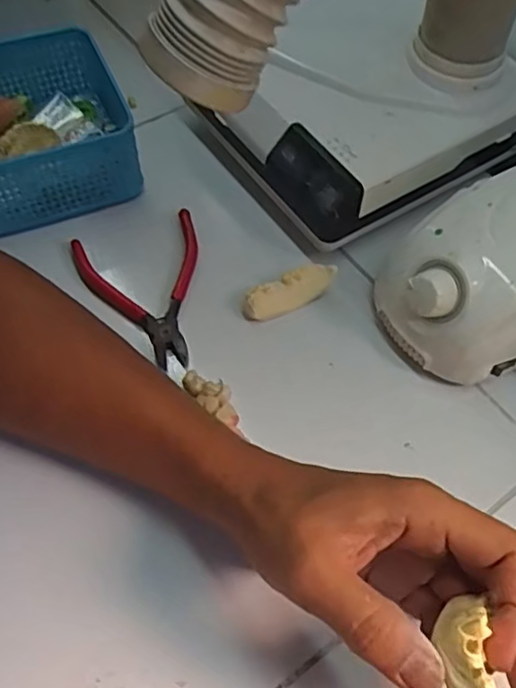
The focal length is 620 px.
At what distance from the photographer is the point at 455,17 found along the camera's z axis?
39.8 centimetres

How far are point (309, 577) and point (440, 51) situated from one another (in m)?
0.354

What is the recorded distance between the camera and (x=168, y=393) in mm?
337

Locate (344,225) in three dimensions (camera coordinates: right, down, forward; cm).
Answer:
(5.8, -7.9, 41.5)

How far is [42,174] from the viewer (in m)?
0.413

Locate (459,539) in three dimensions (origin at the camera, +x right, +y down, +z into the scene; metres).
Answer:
(0.088, 0.085, 0.264)

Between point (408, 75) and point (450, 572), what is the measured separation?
1.087 ft

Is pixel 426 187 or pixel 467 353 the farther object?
pixel 426 187

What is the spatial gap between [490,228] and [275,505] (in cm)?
21.4

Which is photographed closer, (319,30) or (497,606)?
(497,606)

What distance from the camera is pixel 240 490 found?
0.297m

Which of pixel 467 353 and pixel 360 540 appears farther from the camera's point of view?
pixel 467 353

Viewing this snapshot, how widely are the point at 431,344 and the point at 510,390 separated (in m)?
0.084

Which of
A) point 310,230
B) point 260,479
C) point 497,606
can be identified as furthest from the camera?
point 310,230

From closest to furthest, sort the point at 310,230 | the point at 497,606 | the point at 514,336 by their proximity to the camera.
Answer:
1. the point at 497,606
2. the point at 514,336
3. the point at 310,230

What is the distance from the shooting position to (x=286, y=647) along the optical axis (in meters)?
0.316

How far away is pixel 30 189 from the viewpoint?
41.8 cm

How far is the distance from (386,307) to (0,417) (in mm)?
244

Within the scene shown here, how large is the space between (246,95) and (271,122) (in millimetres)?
112

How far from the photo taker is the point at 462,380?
1.275 ft

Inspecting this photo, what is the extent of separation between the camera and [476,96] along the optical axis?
432mm

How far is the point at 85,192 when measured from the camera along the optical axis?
44.2cm

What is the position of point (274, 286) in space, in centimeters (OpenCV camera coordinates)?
(1.1, -3.8, 41.9)
